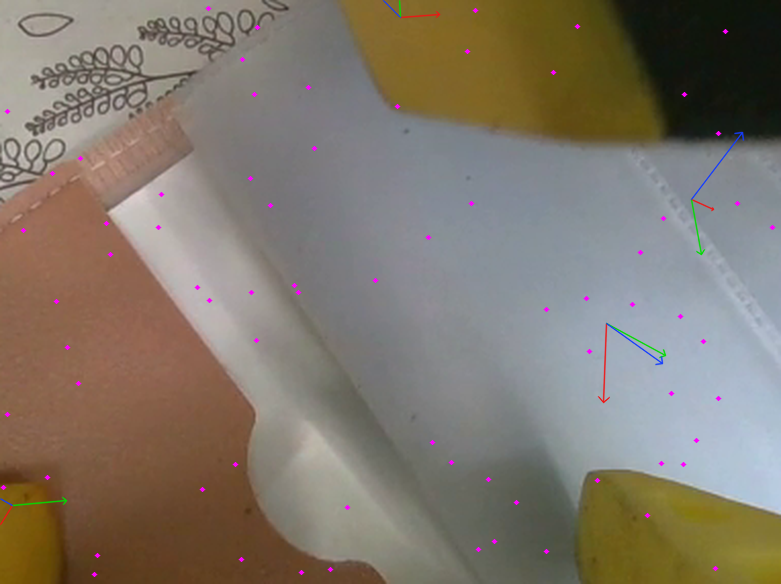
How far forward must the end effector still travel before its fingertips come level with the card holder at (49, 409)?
About 1.1 cm
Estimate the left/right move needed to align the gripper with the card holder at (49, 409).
Left 3.3 cm
